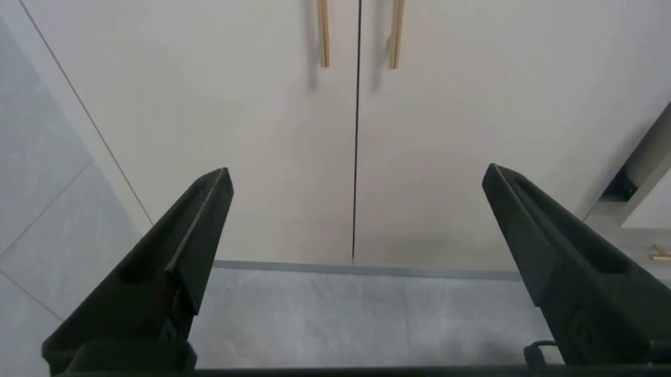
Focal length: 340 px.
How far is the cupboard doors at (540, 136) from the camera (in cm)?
43.9
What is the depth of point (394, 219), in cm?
56.9
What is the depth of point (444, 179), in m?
0.505
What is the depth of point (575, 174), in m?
0.484
